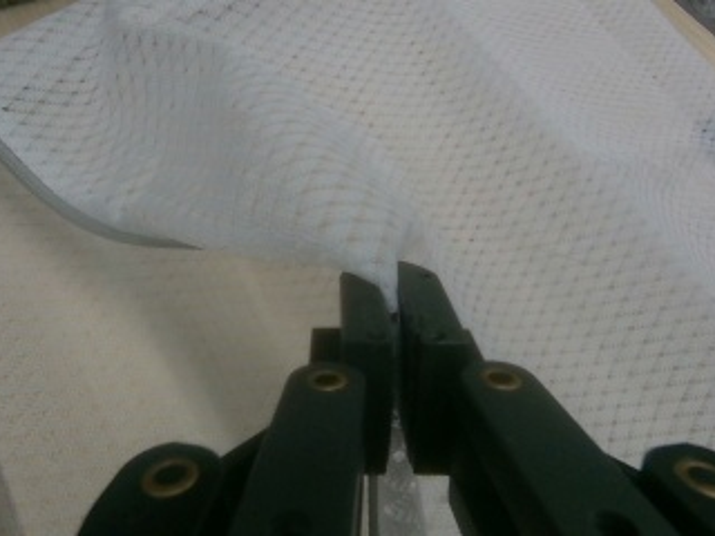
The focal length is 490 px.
From the camera, how far is point (21, 278) (cm)? Leave out the unit.
16.0
Depth reading at point (345, 166) (cm)? Leave out the unit.
13.2
how far away is point (41, 173) from point (689, 278)
Use cm. Leave out the unit.
24.4
